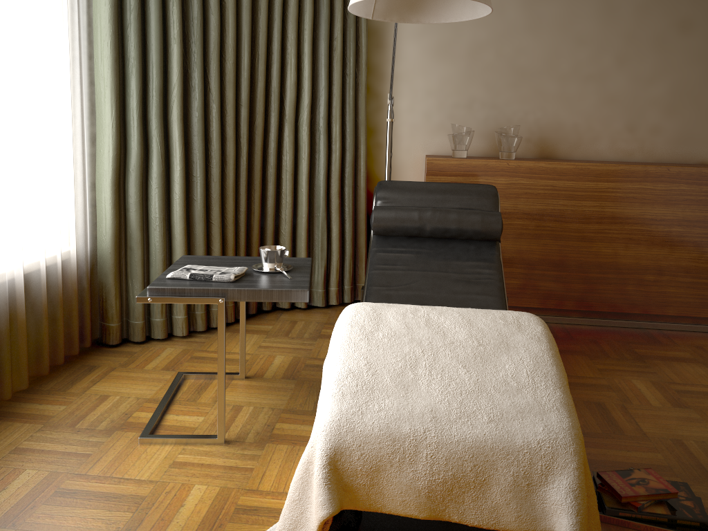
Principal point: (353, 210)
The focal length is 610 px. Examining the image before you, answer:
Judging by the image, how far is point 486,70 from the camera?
145 inches

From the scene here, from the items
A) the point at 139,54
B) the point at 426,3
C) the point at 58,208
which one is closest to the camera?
the point at 426,3

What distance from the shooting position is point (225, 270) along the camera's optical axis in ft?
6.94

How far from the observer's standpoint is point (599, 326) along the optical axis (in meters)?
3.37

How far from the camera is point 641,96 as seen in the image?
3622 millimetres

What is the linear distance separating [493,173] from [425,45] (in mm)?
947

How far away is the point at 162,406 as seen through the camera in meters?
2.21

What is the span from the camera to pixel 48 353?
2413 mm

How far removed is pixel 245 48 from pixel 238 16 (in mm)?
156

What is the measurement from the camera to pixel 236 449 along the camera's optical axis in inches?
77.8

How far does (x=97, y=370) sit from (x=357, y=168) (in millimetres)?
1771

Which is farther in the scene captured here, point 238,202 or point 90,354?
point 238,202

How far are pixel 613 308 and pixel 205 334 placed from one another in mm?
2195

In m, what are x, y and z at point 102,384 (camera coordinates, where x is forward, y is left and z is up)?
(2.43, 1.00, -0.69)

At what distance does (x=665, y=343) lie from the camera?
3133 mm

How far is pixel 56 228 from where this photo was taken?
2.45m

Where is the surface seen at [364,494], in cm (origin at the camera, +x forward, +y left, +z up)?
(137, -2, -64)

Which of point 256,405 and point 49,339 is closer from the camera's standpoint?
point 256,405

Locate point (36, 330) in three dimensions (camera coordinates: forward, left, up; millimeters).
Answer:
(2379, 1235, -466)

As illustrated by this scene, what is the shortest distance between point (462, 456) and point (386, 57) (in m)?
2.81

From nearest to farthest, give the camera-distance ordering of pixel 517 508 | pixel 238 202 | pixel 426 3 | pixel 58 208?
pixel 517 508
pixel 426 3
pixel 58 208
pixel 238 202

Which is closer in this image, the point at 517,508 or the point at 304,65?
the point at 517,508

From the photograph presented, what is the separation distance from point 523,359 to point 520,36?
8.44ft
